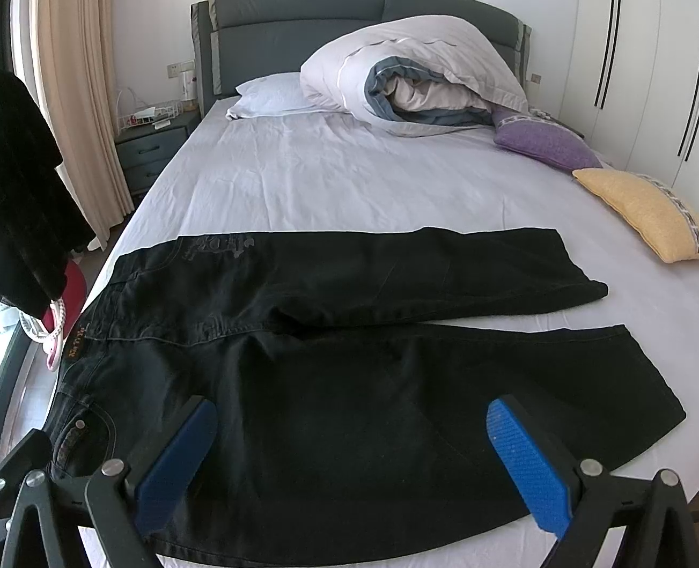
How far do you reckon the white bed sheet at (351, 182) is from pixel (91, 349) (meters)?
0.566 m

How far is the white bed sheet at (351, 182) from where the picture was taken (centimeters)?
67.3 cm

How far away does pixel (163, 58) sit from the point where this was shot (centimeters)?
148.4 cm

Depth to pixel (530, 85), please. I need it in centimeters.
191.3 cm

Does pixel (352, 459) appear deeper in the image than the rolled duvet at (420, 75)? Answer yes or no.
no

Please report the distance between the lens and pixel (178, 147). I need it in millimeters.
1545 mm

